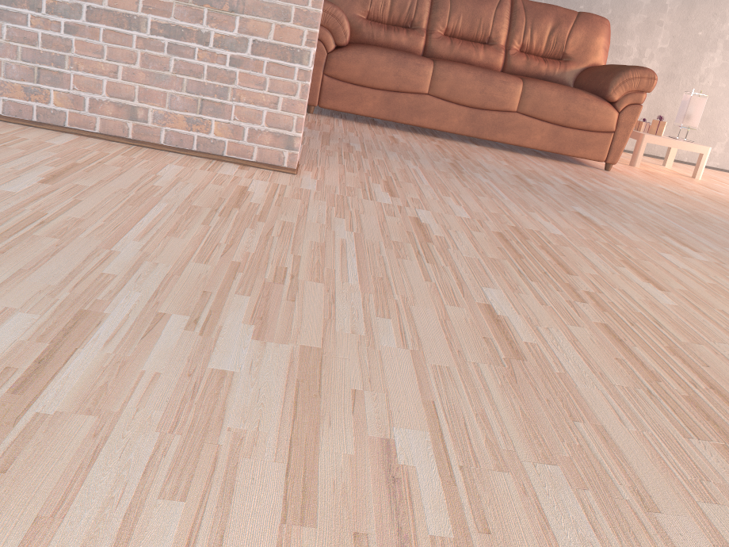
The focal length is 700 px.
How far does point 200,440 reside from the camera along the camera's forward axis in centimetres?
84

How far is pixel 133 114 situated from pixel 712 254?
2.10m

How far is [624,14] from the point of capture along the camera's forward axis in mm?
5814

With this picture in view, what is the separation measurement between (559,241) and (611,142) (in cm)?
245

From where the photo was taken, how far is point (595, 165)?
4.66 metres

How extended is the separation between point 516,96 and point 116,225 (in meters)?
3.24

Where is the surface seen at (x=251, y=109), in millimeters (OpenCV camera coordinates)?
(-379, -552, 2376)

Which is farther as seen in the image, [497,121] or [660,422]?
[497,121]

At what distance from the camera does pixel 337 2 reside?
4715 millimetres

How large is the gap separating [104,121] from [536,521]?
2049mm

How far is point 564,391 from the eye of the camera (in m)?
1.17

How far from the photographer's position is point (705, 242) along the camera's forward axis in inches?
108

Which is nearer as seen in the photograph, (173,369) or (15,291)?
(173,369)

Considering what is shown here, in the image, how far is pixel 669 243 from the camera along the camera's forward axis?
257cm

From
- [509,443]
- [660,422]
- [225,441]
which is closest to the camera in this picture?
[225,441]

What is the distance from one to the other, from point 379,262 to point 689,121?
4.36 metres

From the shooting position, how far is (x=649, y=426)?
1105 millimetres

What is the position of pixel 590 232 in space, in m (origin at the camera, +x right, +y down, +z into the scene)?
(0.80, -0.14, 2.49)

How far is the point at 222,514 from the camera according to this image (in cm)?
72

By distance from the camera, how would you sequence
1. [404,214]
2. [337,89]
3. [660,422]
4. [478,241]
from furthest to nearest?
1. [337,89]
2. [404,214]
3. [478,241]
4. [660,422]

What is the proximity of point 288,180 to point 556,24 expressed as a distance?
3289 mm

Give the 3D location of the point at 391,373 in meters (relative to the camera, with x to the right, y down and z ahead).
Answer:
(0.04, 0.16, 1.11)

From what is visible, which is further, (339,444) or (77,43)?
(77,43)
